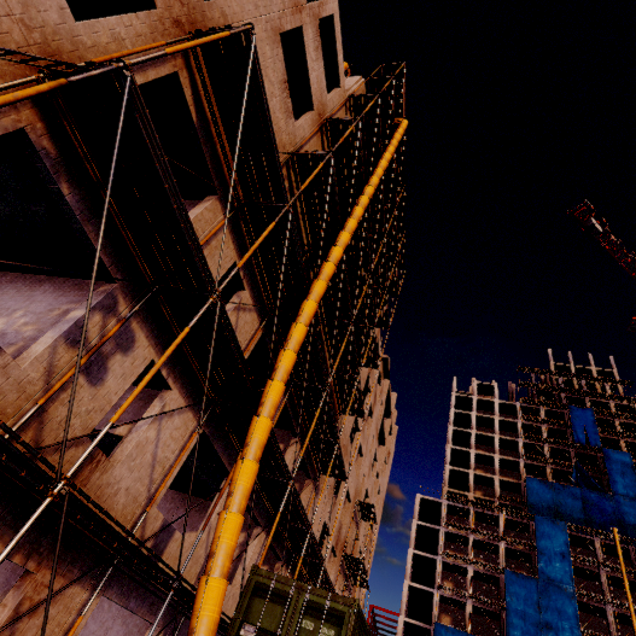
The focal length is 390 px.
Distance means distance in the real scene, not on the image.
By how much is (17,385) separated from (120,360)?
194 centimetres

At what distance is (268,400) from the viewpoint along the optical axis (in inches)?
346

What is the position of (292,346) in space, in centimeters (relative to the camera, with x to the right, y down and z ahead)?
(-65, 72, 1001)

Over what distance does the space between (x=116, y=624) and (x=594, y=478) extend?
73.8 m

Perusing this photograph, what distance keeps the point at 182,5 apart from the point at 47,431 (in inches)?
360

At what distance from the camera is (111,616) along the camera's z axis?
569 inches

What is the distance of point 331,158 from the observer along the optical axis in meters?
13.3

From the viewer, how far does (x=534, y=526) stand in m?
55.3

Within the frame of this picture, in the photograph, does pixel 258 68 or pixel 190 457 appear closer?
pixel 258 68

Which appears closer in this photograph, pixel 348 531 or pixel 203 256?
pixel 203 256

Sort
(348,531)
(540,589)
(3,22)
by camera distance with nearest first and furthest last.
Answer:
1. (3,22)
2. (348,531)
3. (540,589)

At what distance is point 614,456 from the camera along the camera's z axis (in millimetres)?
62822

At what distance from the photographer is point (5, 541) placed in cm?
629

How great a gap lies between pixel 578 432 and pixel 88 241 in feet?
263

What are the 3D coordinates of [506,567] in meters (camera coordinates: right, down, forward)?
(26.98, 35.61, 55.73)

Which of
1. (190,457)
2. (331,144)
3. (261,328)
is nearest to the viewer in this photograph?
(261,328)

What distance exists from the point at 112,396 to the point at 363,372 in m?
24.1

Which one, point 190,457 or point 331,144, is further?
point 331,144

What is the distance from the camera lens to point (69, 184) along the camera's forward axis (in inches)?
257

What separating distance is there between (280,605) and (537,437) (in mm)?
72877

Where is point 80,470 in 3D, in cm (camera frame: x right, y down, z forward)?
(-445, 283, 741)

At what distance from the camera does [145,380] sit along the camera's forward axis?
20.6ft

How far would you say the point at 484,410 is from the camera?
260 feet
